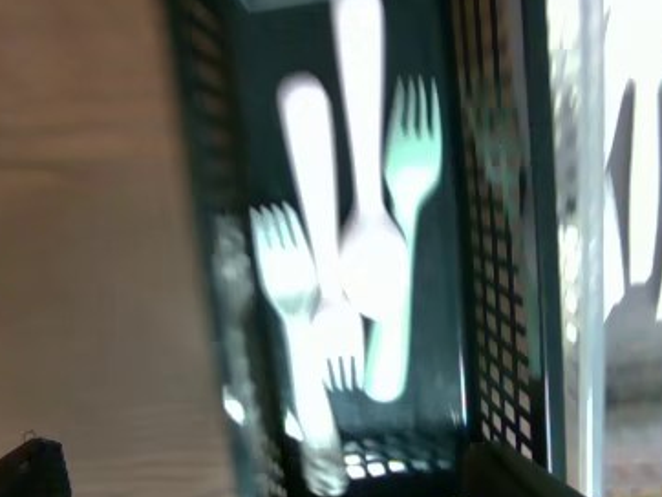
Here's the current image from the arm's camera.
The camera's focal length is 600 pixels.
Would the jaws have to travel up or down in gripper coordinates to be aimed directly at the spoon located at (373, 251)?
down
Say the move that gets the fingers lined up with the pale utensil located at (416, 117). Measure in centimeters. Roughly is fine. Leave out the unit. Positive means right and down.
[8, -1]
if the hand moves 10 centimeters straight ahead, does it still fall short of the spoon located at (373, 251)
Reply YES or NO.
YES
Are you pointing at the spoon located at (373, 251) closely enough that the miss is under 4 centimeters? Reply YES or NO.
NO
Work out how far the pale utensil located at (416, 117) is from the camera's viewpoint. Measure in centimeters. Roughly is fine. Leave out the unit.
29
